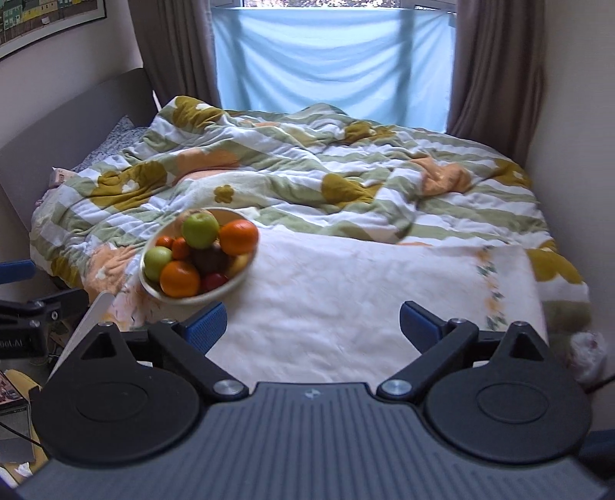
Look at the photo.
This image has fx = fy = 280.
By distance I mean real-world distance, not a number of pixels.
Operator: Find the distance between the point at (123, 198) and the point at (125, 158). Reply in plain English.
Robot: The estimated distance from the point at (125, 158) to the point at (123, 198) is 218 millimeters.
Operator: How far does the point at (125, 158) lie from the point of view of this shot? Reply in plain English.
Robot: Seen from the camera, the point at (125, 158) lies at a depth of 958 millimeters.
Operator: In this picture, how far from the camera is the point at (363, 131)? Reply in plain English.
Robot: From the lens, the point at (363, 131) is about 1126 millimeters away.
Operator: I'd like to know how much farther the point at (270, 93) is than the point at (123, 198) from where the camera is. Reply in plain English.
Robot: The point at (270, 93) sits deeper in the scene than the point at (123, 198), by 610 millimeters.
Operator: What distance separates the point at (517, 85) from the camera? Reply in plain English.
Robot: The depth of the point at (517, 85) is 931 millimeters.
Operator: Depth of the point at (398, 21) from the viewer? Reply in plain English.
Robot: The point at (398, 21) lies at roughly 1057 millimeters from the camera.
